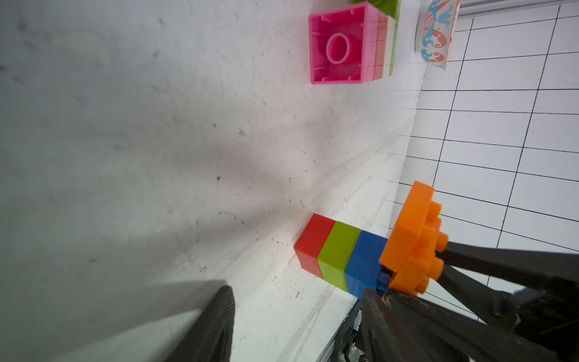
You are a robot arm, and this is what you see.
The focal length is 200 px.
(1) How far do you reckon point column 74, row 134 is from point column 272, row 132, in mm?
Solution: 67 mm
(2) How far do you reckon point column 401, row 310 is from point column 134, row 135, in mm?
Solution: 133 mm
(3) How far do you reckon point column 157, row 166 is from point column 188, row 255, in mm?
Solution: 34 mm
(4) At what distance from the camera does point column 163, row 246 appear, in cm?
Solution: 7 cm
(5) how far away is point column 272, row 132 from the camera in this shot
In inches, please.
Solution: 4 in
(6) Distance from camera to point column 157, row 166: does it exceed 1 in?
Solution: Yes
